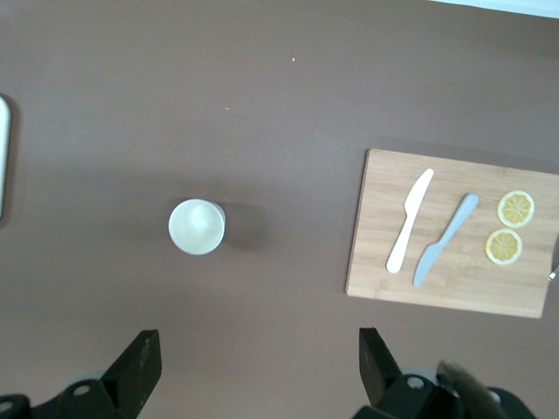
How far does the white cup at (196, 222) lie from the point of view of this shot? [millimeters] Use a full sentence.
Measured from the camera, the white cup at (196, 222) is 471 millimeters away.
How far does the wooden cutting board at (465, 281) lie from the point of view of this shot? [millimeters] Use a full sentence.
Measured from the camera, the wooden cutting board at (465, 281) is 548 millimeters away.
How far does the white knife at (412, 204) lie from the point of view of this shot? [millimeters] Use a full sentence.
Measured from the camera, the white knife at (412, 204) is 527 millimeters away.
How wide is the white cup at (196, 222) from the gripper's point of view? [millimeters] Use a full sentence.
The span of the white cup at (196, 222) from edge to edge is 75 millimeters.
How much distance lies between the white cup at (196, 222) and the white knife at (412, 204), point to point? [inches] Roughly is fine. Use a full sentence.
A straight line from the white cup at (196, 222) to the white knife at (412, 204) would be 13 inches long.
